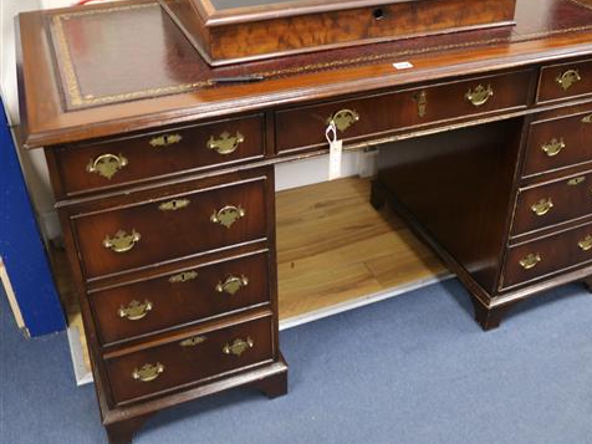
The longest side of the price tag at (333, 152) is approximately 0.1 metres.
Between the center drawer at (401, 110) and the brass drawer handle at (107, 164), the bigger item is the center drawer.
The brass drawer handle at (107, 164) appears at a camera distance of 2.0 metres.
